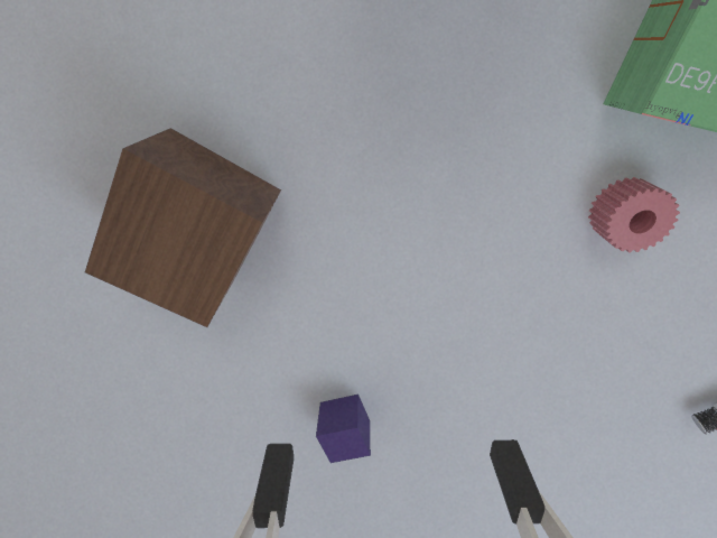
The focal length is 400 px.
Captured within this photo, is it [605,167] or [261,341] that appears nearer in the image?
[605,167]

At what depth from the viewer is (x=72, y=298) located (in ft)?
0.803

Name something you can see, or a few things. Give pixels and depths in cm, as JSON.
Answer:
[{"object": "gear", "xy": [624, 205], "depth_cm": 19.0}, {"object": "block", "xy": [344, 428], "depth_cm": 25.7}]

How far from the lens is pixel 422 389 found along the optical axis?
0.276 metres

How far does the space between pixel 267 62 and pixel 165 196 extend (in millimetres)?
75

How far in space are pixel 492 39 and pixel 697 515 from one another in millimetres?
416

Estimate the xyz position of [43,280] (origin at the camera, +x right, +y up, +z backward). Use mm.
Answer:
(-187, -7, -239)

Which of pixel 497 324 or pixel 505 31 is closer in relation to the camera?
pixel 505 31

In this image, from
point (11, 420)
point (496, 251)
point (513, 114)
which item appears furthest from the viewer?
point (11, 420)

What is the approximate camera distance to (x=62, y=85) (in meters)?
0.187

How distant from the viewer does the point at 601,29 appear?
17.2 centimetres

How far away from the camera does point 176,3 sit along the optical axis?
6.70 inches

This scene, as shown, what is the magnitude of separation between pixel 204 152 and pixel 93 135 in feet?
0.186

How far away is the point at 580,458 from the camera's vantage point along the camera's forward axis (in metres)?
0.308

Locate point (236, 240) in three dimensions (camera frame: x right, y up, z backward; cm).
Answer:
(-5.3, 1.2, -17.5)

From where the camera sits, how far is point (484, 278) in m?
0.232

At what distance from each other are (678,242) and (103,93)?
0.990ft

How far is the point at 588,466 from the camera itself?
0.312 meters
